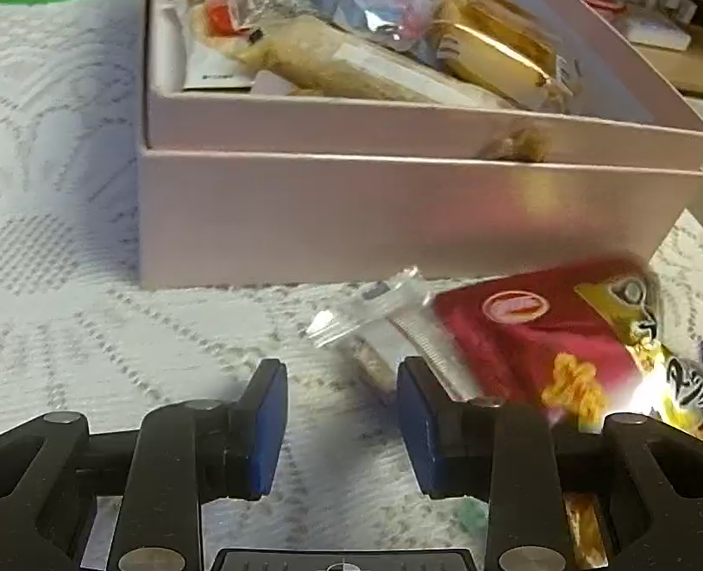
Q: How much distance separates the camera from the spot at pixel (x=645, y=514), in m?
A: 0.071m or so.
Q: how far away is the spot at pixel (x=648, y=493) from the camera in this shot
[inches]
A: It's about 2.9in away.
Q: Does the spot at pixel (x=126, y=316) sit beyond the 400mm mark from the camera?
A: No
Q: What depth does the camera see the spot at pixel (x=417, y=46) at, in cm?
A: Roughly 24.5cm.
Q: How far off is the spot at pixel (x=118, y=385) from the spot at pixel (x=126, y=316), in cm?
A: Roughly 2.4cm.
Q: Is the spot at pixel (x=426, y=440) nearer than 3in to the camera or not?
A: No
